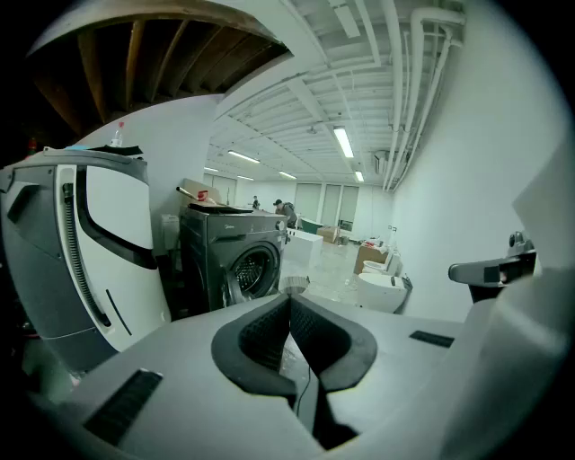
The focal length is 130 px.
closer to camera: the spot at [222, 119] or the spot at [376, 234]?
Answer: the spot at [222, 119]
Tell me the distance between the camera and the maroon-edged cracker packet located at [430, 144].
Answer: I don't see the maroon-edged cracker packet anywhere in the frame.
